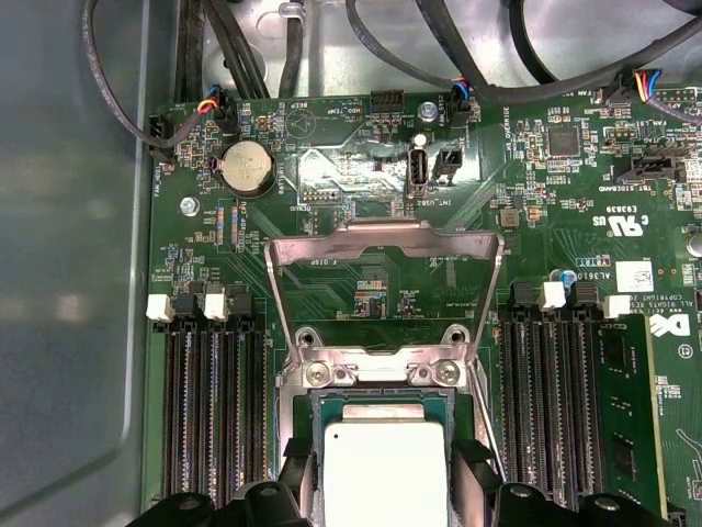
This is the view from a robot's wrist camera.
- How far from the camera would you say the motherboard seen at (330, 165) is (centimetres)?
- 17.1 centimeters.
- Which sits closer to the camera, the cpu cover seen at (384, 235) or the surface at (310, 202), in this frame?
- The cpu cover seen at (384, 235).
- Let me know the depth of the surface at (64, 42). In centimetres, please.
- 12.9 centimeters.
- Judging from the image, how far is the motherboard seen at (330, 165) from the cpu cover seen at (384, 235) (centimetres)?
- 7.5 centimeters.
- What distance separates the surface at (110, 461) from the camera (centimetres)?
- 14.6 centimeters.
- Does the surface at (31, 387) lie beyond 8 centimeters of the camera? Return a boolean.
- True
- So how far is the surface at (31, 387) from the surface at (129, 64) (centimetres)?
- 12.0 centimeters.
- How far does the surface at (383, 391) lie from the point of view of this shot (centimetres)?
- 15.5 centimeters.
